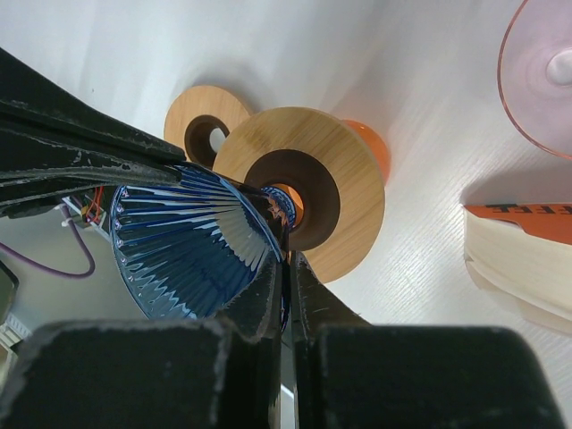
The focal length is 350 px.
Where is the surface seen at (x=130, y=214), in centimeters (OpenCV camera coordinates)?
(-7.7, -0.1, 16.9)

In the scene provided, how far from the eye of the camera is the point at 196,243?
0.19 meters

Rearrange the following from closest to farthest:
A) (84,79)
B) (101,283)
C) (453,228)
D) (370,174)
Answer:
(370,174) → (453,228) → (84,79) → (101,283)

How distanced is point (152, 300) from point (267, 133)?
12.0cm

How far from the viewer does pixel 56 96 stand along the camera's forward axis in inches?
3.89

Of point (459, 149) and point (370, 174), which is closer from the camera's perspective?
point (370, 174)

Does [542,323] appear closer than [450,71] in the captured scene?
Yes

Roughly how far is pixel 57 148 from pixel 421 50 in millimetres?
293

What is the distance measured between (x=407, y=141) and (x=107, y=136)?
27.2 cm

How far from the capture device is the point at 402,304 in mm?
371

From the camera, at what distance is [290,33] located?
0.33m

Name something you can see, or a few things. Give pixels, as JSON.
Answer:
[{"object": "orange stand", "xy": [382, 152]}]

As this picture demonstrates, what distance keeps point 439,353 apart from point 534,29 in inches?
12.96

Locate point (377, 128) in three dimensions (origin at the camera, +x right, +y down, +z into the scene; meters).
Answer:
(0.082, -0.083, 0.328)

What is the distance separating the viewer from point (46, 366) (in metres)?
0.03

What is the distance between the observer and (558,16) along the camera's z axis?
257mm

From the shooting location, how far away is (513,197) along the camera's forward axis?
0.989 feet

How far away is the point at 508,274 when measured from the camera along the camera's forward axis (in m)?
0.25
